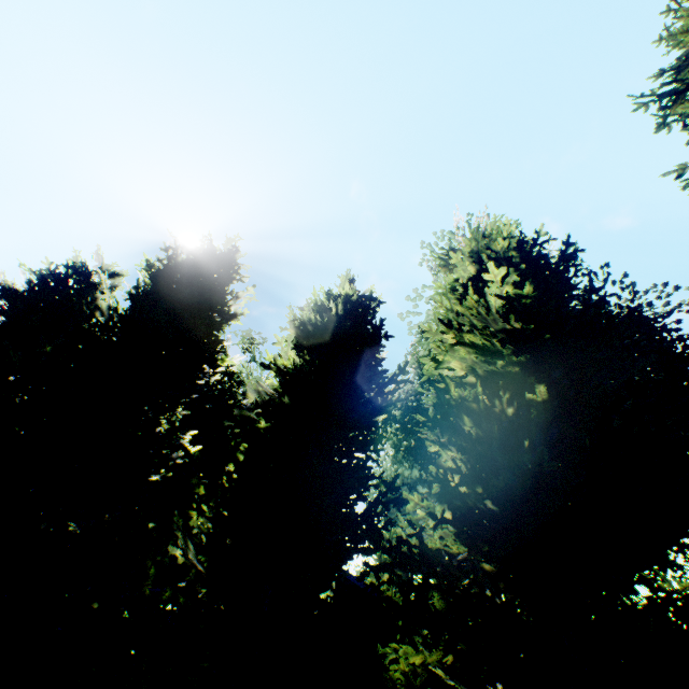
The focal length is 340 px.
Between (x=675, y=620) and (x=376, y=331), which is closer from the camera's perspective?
(x=675, y=620)

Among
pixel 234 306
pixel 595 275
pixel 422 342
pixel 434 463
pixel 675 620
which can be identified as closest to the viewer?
pixel 675 620

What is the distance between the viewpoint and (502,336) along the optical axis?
8.38 m

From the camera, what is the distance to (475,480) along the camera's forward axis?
259 inches

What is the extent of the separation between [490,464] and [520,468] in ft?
3.82

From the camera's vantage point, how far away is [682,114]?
1261 cm

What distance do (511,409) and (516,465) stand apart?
4.83ft

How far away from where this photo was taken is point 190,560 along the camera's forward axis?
18.6 ft

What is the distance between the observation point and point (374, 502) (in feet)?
21.8

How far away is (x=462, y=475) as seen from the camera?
6.46 m

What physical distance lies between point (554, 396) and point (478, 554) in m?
3.20

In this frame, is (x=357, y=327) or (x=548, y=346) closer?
(x=548, y=346)

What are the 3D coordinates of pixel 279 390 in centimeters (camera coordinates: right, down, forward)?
(-153, 108, 810)

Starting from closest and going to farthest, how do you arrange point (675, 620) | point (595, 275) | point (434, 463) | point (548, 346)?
point (675, 620) < point (548, 346) < point (434, 463) < point (595, 275)

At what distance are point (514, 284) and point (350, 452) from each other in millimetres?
6689

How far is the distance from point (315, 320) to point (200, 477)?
4.36m

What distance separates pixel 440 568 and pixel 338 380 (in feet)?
13.8

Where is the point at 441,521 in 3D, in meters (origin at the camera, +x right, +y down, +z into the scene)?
(1.72, 3.13, 6.08)

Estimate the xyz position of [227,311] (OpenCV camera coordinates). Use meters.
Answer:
(-4.13, -1.16, 12.18)

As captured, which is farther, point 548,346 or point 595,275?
point 595,275

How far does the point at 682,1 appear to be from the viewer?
12.7 metres

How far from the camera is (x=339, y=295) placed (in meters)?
10.9

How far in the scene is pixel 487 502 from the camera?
6.41 metres
